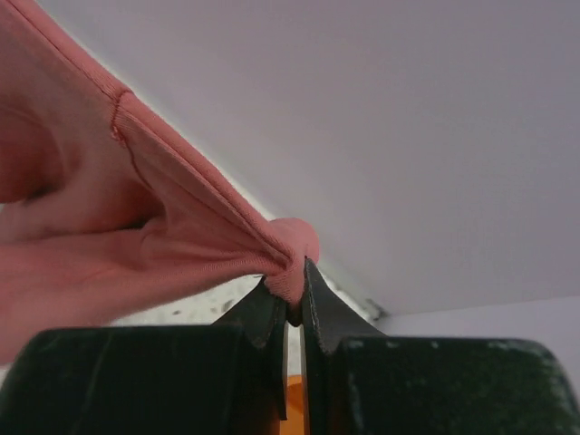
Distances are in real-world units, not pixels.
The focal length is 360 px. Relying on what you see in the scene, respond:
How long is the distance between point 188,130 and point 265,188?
0.523 ft

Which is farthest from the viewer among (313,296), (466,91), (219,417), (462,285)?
(462,285)

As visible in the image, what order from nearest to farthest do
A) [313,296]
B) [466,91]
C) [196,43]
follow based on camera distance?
[313,296]
[466,91]
[196,43]

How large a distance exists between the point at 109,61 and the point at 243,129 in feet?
0.816

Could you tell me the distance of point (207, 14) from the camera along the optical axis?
431 mm

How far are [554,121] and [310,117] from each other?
0.270 meters

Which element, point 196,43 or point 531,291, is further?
point 531,291

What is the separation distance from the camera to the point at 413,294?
2.125 ft

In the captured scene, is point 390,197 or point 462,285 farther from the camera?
point 462,285

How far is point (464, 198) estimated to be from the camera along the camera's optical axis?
0.455 meters

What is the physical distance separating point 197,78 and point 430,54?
319mm

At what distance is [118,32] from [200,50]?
0.144 m

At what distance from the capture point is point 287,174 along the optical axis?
22.31 inches

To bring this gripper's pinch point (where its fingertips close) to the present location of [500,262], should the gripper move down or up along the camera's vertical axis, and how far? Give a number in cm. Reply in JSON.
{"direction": "down", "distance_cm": 3.8}

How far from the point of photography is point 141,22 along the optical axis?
1.577ft

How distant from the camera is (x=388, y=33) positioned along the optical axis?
0.359 m

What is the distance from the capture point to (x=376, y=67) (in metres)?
0.388

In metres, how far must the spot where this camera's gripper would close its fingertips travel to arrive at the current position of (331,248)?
0.512

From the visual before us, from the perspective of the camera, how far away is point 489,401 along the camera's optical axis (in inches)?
1.17

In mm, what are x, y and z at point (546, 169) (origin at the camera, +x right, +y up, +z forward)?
(272, 59, 386)

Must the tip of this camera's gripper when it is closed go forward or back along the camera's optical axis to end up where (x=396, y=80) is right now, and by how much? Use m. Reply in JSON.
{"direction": "forward", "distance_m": 0.239}

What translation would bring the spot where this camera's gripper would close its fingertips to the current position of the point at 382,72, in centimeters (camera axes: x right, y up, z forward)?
(9.5, 18.3, 23.9)

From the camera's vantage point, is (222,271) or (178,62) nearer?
(222,271)

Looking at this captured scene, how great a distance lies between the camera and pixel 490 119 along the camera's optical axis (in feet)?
1.230

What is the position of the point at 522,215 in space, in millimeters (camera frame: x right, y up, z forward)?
(278, 10, 437)

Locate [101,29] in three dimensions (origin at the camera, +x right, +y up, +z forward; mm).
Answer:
(-289, 287, 522)

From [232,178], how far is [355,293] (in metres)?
0.338
